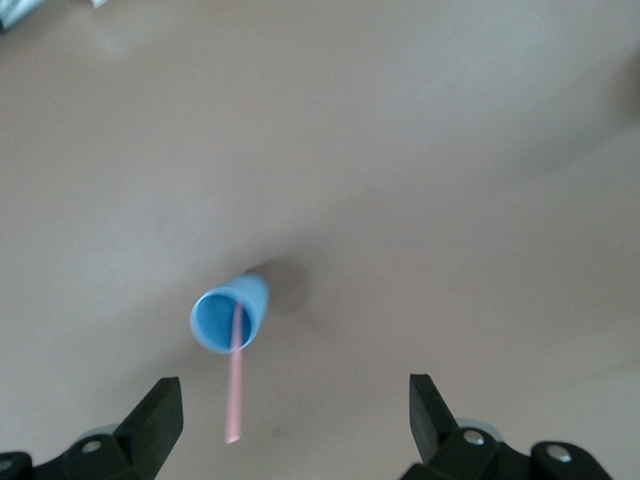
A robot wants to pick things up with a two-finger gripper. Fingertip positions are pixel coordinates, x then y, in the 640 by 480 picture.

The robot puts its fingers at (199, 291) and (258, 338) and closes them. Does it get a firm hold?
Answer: Yes

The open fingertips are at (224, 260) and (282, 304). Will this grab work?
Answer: No

